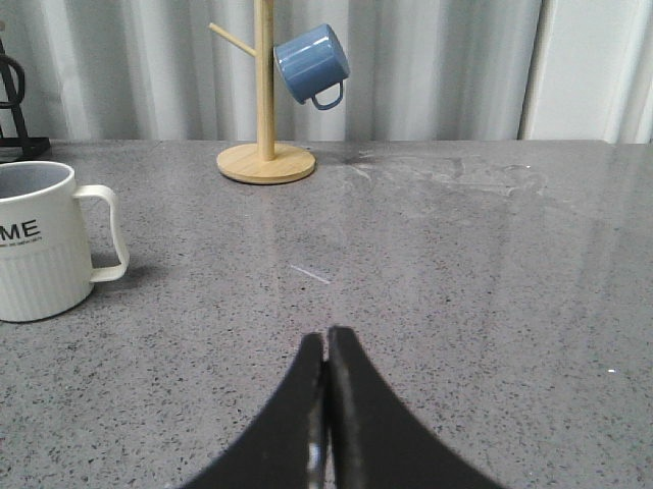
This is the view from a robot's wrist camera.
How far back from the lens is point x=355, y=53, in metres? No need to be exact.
0.73 m

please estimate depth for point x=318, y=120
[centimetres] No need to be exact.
77 cm

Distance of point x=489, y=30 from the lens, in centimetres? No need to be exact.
72 cm

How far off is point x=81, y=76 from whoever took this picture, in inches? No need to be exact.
29 in

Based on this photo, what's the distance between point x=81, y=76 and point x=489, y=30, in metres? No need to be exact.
0.59 m

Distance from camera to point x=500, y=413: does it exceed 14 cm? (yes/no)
yes

